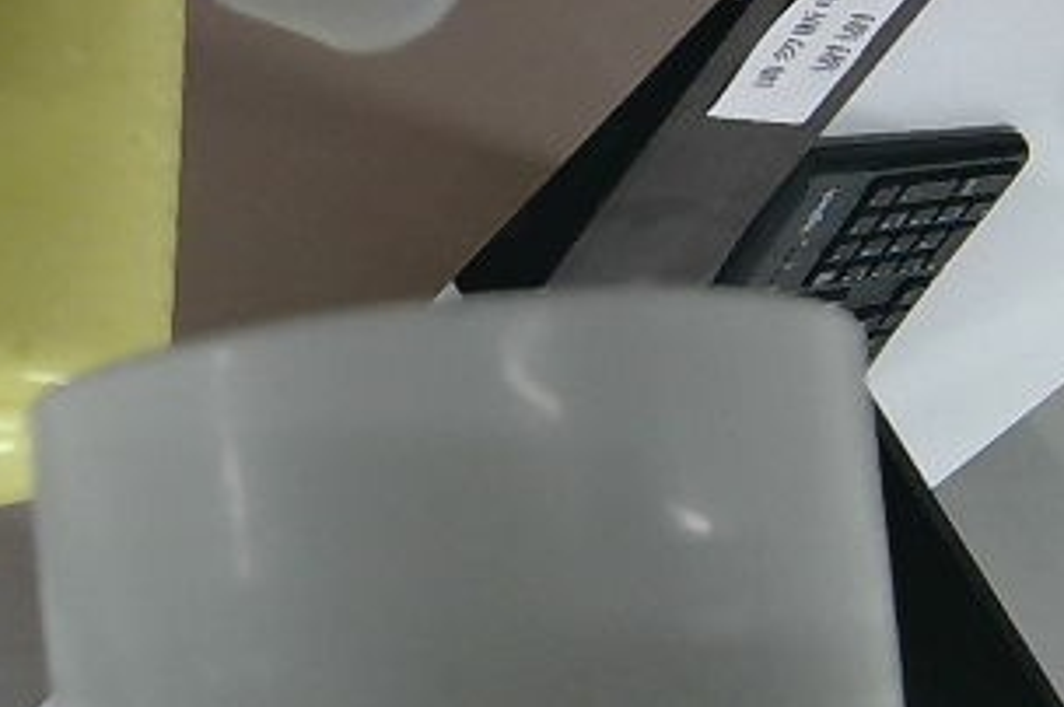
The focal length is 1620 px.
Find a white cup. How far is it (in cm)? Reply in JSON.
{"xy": [470, 621], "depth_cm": 10.3}
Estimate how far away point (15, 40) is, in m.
0.195
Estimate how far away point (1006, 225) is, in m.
0.856
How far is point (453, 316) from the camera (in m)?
0.107
